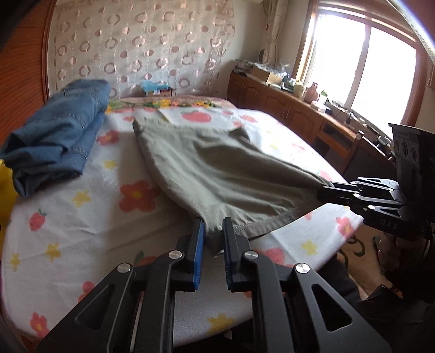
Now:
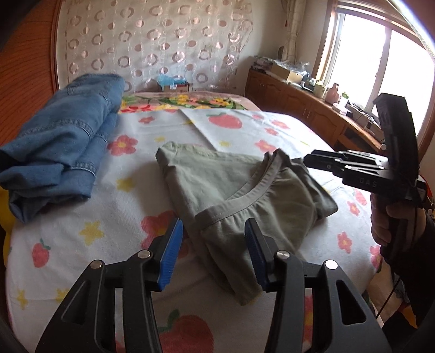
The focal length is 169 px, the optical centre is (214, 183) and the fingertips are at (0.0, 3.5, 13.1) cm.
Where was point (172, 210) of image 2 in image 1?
[144, 180]
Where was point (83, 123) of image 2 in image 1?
[79, 117]
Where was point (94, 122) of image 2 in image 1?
[87, 117]
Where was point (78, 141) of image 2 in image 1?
[74, 130]
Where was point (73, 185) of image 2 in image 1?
[69, 163]
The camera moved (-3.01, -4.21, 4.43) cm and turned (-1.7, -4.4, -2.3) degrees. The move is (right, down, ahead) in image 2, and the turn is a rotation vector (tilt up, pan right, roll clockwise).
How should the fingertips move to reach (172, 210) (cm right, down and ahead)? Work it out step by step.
Same point in image 1: (144, 180)
Lens distortion: small
Without the rotation = (144, 180) rotated by (1.7, 4.4, 2.3) degrees = (159, 173)
Shift in y = 173 − 210 = -37 px
Pixels from centre = 173 − 183 = -10 px
Depth = (focal length × move down − pixels from centre × move ahead) ÷ shift = (169 × (-4.21) − (-10) × 4.43) ÷ (-37) = (-711.49 − (-44.3)) ÷ (-37) = -667.19 ÷ (-37) = 18.0 cm
Right of the camera ≈ -4.6 cm
Down from the camera ≈ 3.0 cm
From the fingertips = (right, down, depth) − fingertips = (-4.6, 3.0, 18.0) − (0.0, 3.5, 13.1) = (-4.6, -0.5, 4.9) cm
Is that point where the fingertips would close? no
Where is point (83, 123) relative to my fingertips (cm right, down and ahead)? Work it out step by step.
Same point in image 1: (79, 117)
Lens distortion: too large to triangulate
Depth by eye ≈ 15.0 cm
Right of the camera ≈ -16.0 cm
Down from the camera ≈ -7.4 cm
From the fingertips = (right, down, depth) − fingertips = (-16.0, -7.4, 15.0) − (0.0, 3.5, 13.1) = (-16.0, -10.9, 1.9) cm
Is that point where the fingertips would close? no
